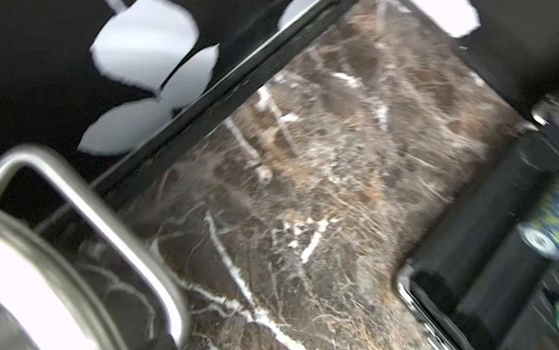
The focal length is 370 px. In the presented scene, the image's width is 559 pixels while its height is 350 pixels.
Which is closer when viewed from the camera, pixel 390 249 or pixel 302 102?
pixel 390 249

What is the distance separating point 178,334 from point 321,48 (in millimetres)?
290

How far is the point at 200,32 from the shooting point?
33.1 centimetres

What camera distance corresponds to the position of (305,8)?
429 mm

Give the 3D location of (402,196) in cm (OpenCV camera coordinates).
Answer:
(11.7, 1.8, 33.2)

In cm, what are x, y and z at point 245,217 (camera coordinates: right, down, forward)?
(-2.5, 3.2, 32.8)

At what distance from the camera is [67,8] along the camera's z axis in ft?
0.77

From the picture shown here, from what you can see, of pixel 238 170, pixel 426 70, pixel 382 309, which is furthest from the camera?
pixel 426 70

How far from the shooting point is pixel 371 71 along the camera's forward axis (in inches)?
14.35

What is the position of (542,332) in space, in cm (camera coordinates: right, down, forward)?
(22.7, 12.8, 28.7)

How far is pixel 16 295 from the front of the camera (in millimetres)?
177

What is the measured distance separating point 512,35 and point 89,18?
0.37 m

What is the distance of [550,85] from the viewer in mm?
334

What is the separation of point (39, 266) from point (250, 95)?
0.23m

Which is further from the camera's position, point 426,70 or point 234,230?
point 426,70

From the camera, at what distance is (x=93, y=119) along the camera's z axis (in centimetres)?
32.1

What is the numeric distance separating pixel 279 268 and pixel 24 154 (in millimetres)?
199

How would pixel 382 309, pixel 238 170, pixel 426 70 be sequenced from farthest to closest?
pixel 426 70 → pixel 238 170 → pixel 382 309

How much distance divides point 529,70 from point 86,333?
1.372ft

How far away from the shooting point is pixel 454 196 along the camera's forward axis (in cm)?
33.0

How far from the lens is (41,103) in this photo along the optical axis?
0.901 feet

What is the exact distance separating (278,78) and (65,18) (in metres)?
0.17

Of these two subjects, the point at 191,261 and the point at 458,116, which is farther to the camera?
the point at 458,116
